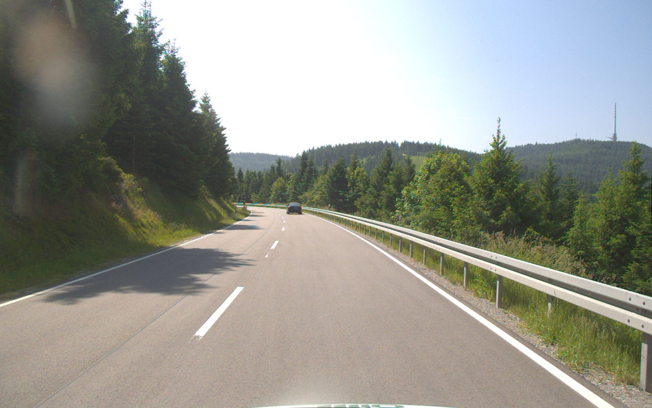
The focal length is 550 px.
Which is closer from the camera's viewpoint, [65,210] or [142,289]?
[142,289]

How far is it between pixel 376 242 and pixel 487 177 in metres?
7.54

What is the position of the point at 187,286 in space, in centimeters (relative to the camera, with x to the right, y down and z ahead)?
(-270, 152, 1029)

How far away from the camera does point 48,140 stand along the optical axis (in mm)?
18876

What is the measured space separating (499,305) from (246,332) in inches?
175

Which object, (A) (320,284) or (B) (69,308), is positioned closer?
(B) (69,308)

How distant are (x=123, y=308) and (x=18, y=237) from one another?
8.54m

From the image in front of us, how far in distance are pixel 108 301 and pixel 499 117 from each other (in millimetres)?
22313

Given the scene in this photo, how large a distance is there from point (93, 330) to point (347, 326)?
3.12m

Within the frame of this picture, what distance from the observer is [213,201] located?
205 feet

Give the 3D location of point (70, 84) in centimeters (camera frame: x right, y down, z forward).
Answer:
(-867, -368, 1824)

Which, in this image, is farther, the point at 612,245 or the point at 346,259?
the point at 612,245

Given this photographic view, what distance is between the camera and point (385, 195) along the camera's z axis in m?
54.6

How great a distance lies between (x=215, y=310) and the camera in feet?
25.7

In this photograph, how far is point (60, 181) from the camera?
1861 centimetres

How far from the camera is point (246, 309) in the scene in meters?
8.00

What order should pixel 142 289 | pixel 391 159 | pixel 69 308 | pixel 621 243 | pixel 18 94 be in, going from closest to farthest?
1. pixel 69 308
2. pixel 142 289
3. pixel 18 94
4. pixel 621 243
5. pixel 391 159

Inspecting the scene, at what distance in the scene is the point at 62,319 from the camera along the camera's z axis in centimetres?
754

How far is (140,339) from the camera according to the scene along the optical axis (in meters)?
6.18

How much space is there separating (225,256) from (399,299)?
8.16 meters

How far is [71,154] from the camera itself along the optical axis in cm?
1966

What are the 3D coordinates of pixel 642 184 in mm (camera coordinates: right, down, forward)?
(21855, -1071, 38536)

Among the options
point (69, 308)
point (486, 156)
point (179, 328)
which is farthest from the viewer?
point (486, 156)
